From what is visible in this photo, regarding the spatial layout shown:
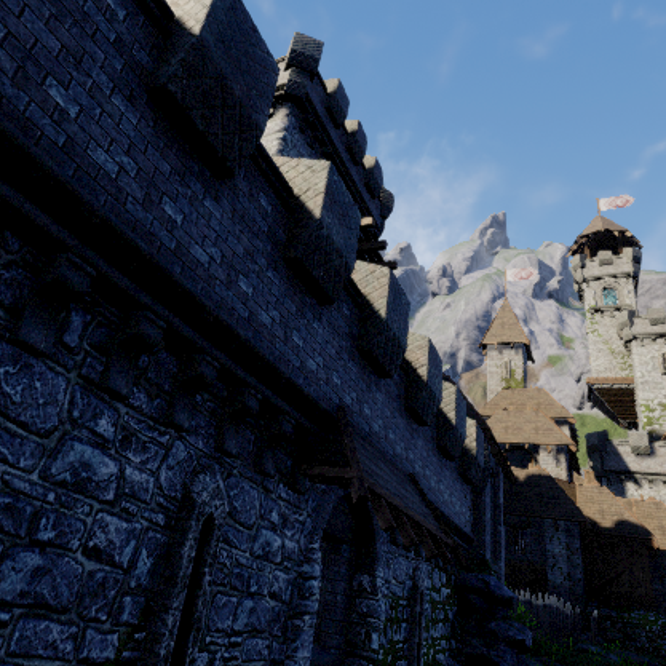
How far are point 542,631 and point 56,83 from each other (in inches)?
1088

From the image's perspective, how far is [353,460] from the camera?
7520 mm

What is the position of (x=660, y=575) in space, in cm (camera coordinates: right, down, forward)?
(1862, 1402, 3286)

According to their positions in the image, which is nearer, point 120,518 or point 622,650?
point 120,518

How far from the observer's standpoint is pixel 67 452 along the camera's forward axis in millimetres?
4303

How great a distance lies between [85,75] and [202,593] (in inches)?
215

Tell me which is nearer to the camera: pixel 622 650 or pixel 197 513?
pixel 197 513

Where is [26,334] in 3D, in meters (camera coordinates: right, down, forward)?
(-2.49, 0.01, 3.83)

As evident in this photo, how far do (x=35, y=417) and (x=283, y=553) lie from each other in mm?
4717

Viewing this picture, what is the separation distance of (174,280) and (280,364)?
2.30 meters

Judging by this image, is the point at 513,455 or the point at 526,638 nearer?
the point at 526,638

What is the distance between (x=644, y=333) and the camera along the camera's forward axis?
5885 centimetres

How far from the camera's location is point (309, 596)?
7.89 metres

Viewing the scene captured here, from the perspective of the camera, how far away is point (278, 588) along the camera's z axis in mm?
7413

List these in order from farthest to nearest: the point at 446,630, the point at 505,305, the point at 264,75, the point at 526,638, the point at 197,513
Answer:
the point at 505,305
the point at 526,638
the point at 446,630
the point at 264,75
the point at 197,513

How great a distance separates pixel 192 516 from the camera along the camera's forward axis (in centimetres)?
560

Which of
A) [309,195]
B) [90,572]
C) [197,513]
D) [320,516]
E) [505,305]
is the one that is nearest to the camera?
[90,572]

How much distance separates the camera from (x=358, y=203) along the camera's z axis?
26.8 m

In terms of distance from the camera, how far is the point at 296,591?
7871mm

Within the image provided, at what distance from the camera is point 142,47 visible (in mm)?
4952

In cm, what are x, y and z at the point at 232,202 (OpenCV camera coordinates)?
(-129, -165, 626)

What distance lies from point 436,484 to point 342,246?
8713 millimetres

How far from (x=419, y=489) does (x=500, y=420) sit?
31100 mm
